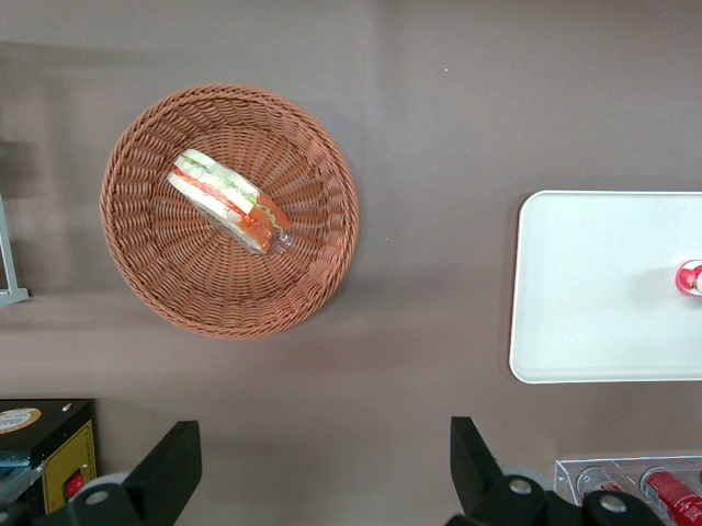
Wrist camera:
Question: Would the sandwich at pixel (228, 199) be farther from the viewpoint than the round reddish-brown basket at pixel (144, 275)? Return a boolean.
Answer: False

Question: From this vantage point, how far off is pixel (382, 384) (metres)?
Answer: 0.592 m.

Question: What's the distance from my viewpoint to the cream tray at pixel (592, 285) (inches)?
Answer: 22.7 in.

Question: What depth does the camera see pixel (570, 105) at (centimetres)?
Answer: 54.1 cm.

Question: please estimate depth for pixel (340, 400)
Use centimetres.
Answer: 59.4 cm.

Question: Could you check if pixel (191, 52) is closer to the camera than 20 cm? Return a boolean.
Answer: False

